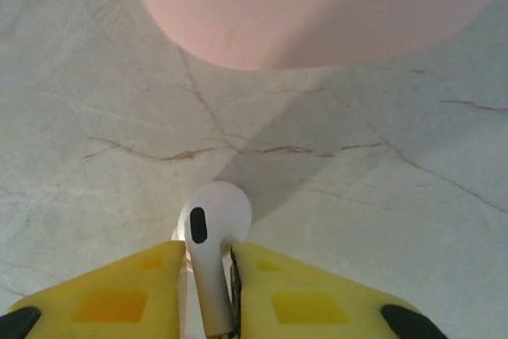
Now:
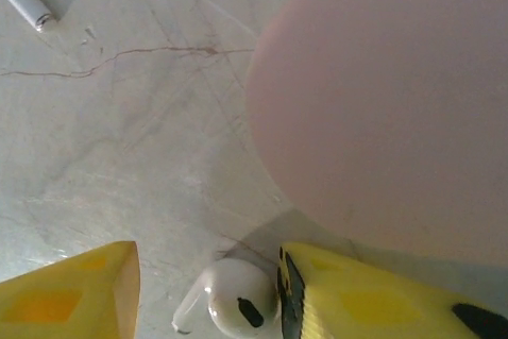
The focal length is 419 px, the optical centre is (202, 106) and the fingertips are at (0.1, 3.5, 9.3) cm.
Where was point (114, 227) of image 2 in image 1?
out of view
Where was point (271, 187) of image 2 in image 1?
[139, 76]
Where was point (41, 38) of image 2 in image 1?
out of view
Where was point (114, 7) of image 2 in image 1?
out of view
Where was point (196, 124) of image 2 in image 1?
[55, 21]
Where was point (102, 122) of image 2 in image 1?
out of view
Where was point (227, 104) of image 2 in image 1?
out of view
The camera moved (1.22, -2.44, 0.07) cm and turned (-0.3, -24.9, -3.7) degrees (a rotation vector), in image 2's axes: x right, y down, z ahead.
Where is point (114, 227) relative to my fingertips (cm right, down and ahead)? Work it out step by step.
Same point in image 1: out of view, so can't triangulate
Estimated depth ≈ 11.9 cm
Right of the camera = (x − centre x) × depth / focal length = (114 − 202) × 11.9 / 419 = -2.5 cm
Down from the camera = (y − centre y) × depth / focal length = (227 − 106) × 11.9 / 419 = 3.4 cm
Offset = (right, down, depth) − fingertips = (-2.5, 3.4, 11.9) − (0.1, 3.5, 9.3) = (-2.6, -0.1, 2.6) cm
Would closing now pinch that exact spot? no
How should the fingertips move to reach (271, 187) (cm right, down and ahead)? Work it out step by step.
Same point in image 1: (139, 76)
Lens distortion: small
Corrected for the turn = (139, 76) rotated by (0.3, 24.9, 3.7) degrees = (327, 75)
Disparity in y = 75 − 187 = -112 px
Pixels from centre = 75 − 106 = -31 px
Depth = (focal length × move down − pixels from centre × move ahead) / disparity = (419 × (-2.44) − (-31) × 0.07) / (-112) = (-1022.36 − (-2.17)) / (-112) = -1020.19 / (-112) = 9.1 cm
Right of the camera = (x − centre x) × depth / focal length = (271 − 202) × 9.1 / 419 = 1.5 cm
Down from the camera = (y − centre y) × depth / focal length = (187 − 106) × 9.1 / 419 = 1.8 cm
Offset = (right, down, depth) − fingertips = (1.5, 1.8, 9.1) − (0.1, 3.5, 9.3) = (1.4, -1.7, -0.2) cm
Would closing now pinch that exact spot? maybe
